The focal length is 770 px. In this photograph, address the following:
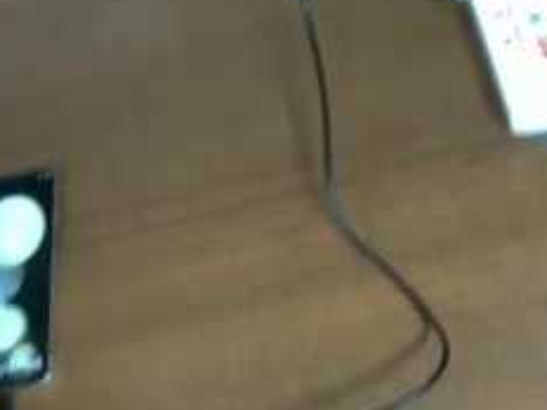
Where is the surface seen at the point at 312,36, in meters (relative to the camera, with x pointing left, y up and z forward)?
(-0.031, 0.129, 0.594)

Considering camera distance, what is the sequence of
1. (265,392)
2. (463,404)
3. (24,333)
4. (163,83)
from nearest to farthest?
(463,404)
(265,392)
(24,333)
(163,83)

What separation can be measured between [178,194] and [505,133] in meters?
0.239

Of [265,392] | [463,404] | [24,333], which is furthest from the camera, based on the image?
[24,333]

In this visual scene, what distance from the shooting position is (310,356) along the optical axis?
0.500m

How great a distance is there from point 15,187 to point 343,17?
11.24 inches

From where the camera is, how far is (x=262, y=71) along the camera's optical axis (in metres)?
0.594

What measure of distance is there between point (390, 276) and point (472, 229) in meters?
0.063

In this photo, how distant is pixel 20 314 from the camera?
55.8 centimetres

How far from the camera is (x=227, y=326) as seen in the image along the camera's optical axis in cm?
52.2

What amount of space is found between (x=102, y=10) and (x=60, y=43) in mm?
45

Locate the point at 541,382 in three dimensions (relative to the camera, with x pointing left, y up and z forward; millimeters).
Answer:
(-164, -109, 457)

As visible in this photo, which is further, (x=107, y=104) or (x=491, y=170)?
(x=107, y=104)

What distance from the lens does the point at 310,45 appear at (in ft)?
1.940

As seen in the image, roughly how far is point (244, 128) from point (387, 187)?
12.1 centimetres

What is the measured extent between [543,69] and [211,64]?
25.1 cm

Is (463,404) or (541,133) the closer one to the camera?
(463,404)

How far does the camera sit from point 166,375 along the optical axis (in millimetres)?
520

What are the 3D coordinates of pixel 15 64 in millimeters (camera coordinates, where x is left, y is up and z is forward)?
(216, 118, 660)

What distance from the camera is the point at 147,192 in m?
0.579

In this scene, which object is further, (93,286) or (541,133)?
(93,286)

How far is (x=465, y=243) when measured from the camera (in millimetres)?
501

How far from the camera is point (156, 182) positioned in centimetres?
57.9
